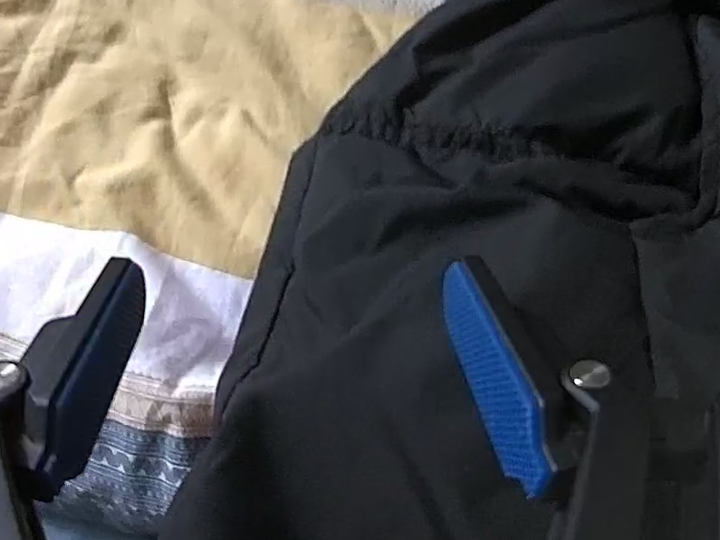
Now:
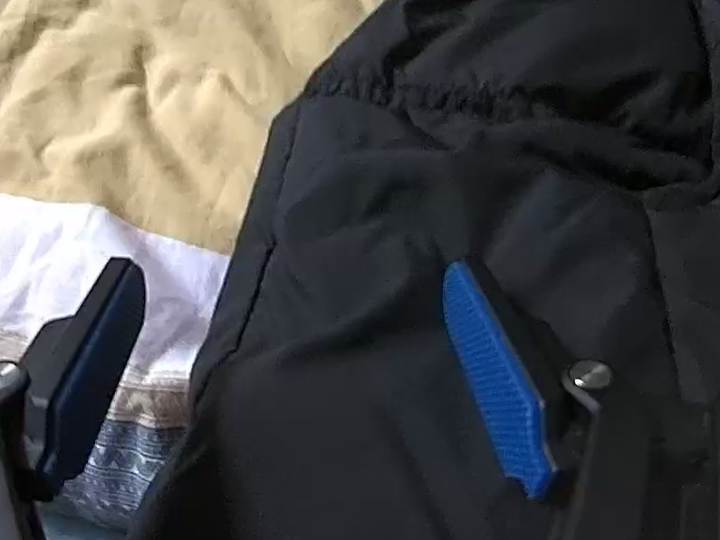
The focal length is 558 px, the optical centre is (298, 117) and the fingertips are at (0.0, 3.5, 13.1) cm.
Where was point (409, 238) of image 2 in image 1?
[416, 264]
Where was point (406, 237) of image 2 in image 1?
[412, 263]
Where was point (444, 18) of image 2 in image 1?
[451, 60]
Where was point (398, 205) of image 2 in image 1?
[408, 236]
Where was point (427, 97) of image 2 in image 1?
[435, 136]
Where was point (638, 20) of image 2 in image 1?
[634, 57]
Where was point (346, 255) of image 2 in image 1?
[359, 281]
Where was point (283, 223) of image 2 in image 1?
[301, 250]
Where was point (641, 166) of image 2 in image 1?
[630, 198]
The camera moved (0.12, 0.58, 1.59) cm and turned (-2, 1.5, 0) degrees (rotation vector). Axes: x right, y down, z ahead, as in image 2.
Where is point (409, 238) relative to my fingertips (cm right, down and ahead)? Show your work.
Same point in image 1: (416, 264)
Lens distortion: small
Without the rotation = (416, 264) rotated by (2, -1.5, 0) degrees = (400, 243)
Parallax in x = 400 - 409 = -9 px, too small to triangulate
Depth by eye ≈ 13.7 cm
Right of the camera = (x - centre x) × depth / focal length = (409 - 298) × 13.7 / 558 = 2.7 cm
Down from the camera = (y - centre y) × depth / focal length = (238 - 117) × 13.7 / 558 = 3.0 cm
From the fingertips = (right, down, depth) - fingertips = (2.7, 3.0, 13.7) - (0.0, 3.5, 13.1) = (2.7, -0.5, 0.6) cm
Between the fingers? maybe
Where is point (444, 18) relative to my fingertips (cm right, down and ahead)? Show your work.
Same point in image 1: (451, 60)
Lens distortion: small
Without the rotation = (451, 60) rotated by (2, -1.5, 0) degrees = (436, 41)
Parallax in y = 41 - 18 = 23 px
Pixels from centre = 41 - 117 = -76 px
Depth = (focal length × move down - pixels from centre × move ahead) / parallax = (558 × 0.58 - (-76) × 1.59) / 23 = (323.64 - (-120.84)) / 23 = 444.48 / 23 = 19.3 cm
Right of the camera ≈ 5.2 cm
Down from the camera ≈ -3.5 cm
From the fingertips = (right, down, depth) - fingertips = (5.2, -3.5, 19.3) - (0.0, 3.5, 13.1) = (5.2, -7.0, 6.2) cm
Between the fingers? no
